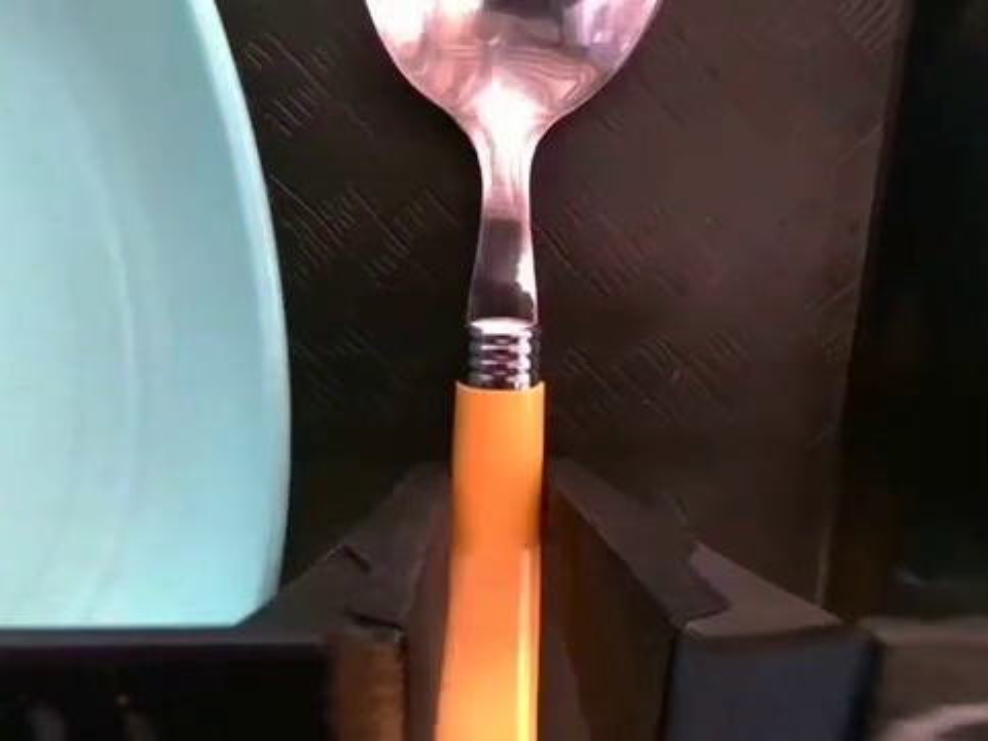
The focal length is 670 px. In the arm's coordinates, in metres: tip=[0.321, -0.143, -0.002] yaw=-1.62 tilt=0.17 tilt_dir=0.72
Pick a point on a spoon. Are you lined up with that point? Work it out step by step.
Spoon: at (497, 392)
Where the gripper would land: (502, 487)
Gap right in the image ≈ -0.001 m
Gap up in the image ≈ 0.018 m
Image right, in the arm's axes = (cos(yaw), sin(yaw)) = (cos(-1.62), sin(-1.62)) = (-0.049, -0.999)
Image up, in the arm's axes = (-sin(yaw), cos(yaw)) = (0.999, -0.049)
Move = gap right * image right + gap up * image up = -0.001 * (-0.049, -0.999) + 0.018 * (0.999, -0.049) = (0.018, 0.000) m
Goal = tip + move = (0.321, -0.143) + (0.018, 0.000) = (0.339, -0.143) m
Length of the move = sqrt(0.018^2 + 0.000^2) = 0.018 m
Lined up (within 0.02 m)? 0.018 < 0.02, so yes
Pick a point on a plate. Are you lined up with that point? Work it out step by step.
Plate: at (13, 309)
Where the gripper would land: (502, 487)
Gap right in the image ≈ -0.078 m
Gap up in the image ≈ 0.028 m
Image right, in the arm's axes = (cos(yaw), sin(yaw)) = (cos(-1.62), sin(-1.62)) = (-0.049, -0.999)
Image up, in the arm's axes = (-sin(yaw), cos(yaw)) = (0.999, -0.049)
Move = gap right * image right + gap up * image up = -0.078 * (-0.049, -0.999) + 0.028 * (0.999, -0.049) = (0.032, 0.077) m
Goal = tip + move = (0.321, -0.143) + (0.032, 0.077) = (0.353, -0.066) m
Length of the move = sqrt(0.032^2 + 0.077^2) = 0.083 m
Lined up (within 0.02 m)? 0.083 >= 0.02, so no
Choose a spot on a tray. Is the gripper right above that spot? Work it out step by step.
Tray: at (696, 309)
Where the gripper would land: (502, 487)
Gap right in the image ≈ 0.030 m
Gap up in the image ≈ 0.028 m
Image right, in the arm's axes = (cos(yaw), sin(yaw)) = (cos(-1.62), sin(-1.62)) = (-0.049, -0.999)
Image up, in the arm's axes = (-sin(yaw), cos(yaw)) = (0.999, -0.049)
Move = gap right * image right + gap up * image up = 0.030 * (-0.049, -0.999) + 0.028 * (0.999, -0.049) = (0.027, -0.031) m
Goal = tip + move = (0.321, -0.143) + (0.027, -0.031) = (0.348, -0.174) m
Length of the move = sqrt(0.027^2 + (-0.031)^2) = 0.041 m
Lined up (within 0.02 m)? 0.041 >= 0.02, so no
